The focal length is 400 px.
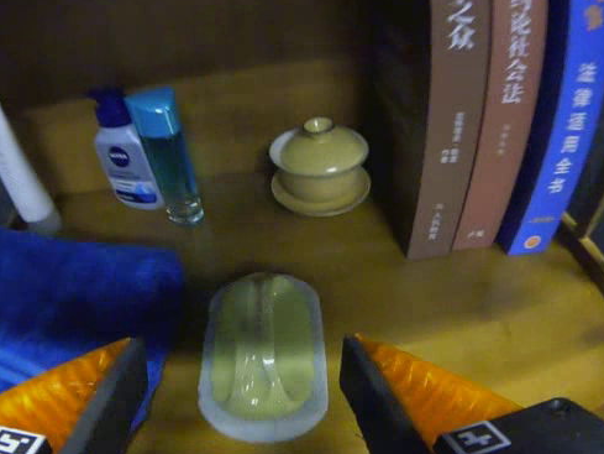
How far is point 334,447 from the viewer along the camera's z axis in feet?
0.630

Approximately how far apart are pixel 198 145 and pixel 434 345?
0.963 feet

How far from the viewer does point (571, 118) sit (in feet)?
0.644

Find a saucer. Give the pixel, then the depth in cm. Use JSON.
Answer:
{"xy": [321, 208], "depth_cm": 33.2}

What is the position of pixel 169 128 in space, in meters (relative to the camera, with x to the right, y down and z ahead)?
(-0.095, -0.081, 0.272)

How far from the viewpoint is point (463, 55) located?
0.181 m

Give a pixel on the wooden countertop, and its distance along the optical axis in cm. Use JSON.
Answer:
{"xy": [494, 322], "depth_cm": 24.7}

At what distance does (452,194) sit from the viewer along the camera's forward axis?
0.833 ft

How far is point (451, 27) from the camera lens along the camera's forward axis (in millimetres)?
169

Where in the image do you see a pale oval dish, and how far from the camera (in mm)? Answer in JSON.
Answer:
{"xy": [264, 355], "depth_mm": 192}

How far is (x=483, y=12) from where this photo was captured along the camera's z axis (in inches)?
6.39

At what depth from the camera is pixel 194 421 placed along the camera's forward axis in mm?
207

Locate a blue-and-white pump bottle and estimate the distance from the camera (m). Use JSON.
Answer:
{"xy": [125, 156], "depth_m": 0.319}

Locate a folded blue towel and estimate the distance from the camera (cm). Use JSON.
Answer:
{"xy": [37, 303], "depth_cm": 20.3}

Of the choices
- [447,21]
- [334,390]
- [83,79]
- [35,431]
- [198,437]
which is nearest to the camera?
[35,431]

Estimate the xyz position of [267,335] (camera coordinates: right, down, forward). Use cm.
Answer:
(-1.7, 6.6, 20.5)

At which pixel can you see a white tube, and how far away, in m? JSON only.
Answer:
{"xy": [14, 161], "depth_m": 0.285}

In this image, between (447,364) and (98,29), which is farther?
(98,29)

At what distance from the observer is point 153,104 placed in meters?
0.259

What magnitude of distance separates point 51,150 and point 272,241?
10.28 inches

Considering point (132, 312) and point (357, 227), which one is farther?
point (357, 227)

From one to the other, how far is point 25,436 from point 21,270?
20.1 centimetres

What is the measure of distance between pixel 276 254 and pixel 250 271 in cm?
2.7
